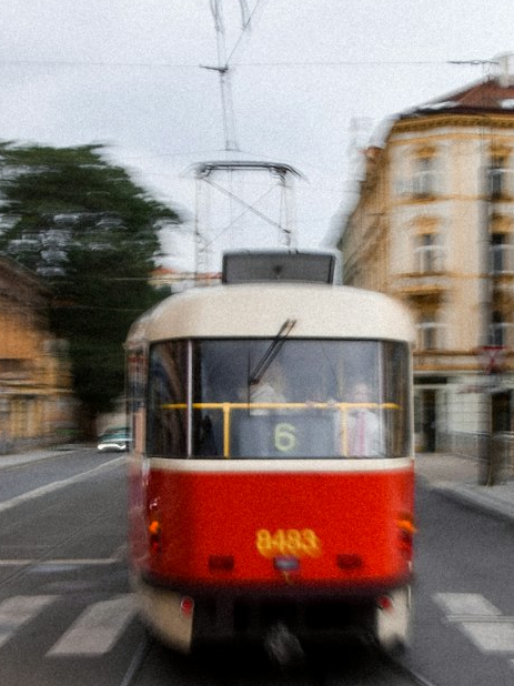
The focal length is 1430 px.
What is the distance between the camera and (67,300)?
67.0 meters

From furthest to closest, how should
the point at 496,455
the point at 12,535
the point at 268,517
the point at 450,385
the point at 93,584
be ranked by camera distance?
the point at 450,385 → the point at 496,455 → the point at 12,535 → the point at 93,584 → the point at 268,517

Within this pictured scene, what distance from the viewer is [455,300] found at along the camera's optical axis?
57786mm

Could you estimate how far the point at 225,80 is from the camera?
2096cm

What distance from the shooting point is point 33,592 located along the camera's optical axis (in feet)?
49.0

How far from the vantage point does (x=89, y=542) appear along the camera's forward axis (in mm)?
20675

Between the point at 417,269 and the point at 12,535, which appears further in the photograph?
the point at 417,269

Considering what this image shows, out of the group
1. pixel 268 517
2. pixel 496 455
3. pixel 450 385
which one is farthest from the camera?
pixel 450 385

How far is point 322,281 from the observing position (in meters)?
12.6

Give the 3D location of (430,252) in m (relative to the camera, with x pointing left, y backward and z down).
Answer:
(-7.11, -58.33, -3.71)

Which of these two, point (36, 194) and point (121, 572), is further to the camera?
point (36, 194)

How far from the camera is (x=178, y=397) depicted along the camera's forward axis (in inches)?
387

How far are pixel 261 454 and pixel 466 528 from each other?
48.1 feet

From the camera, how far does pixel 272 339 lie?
9.73 metres

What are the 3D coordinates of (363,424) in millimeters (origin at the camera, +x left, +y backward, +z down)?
(-725, -9727, 552)

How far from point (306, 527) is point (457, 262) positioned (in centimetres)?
4923

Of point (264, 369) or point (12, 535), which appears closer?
point (264, 369)

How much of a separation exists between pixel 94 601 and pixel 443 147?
4639 cm

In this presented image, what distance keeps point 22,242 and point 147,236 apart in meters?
5.85

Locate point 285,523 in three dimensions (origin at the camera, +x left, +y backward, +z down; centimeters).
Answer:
(-19, -943, 118)

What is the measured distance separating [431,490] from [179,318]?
25616 mm

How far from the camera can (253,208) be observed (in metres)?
26.3

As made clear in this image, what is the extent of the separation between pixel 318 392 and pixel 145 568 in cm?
171
